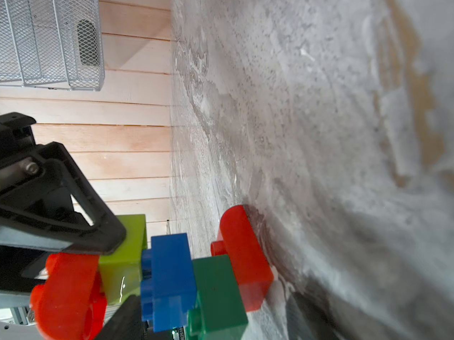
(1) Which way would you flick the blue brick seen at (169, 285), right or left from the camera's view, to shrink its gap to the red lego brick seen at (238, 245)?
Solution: Right.
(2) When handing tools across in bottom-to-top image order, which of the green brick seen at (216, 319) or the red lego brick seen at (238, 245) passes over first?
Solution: The green brick.
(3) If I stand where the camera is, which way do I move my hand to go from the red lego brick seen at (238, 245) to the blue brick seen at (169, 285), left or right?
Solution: Left.
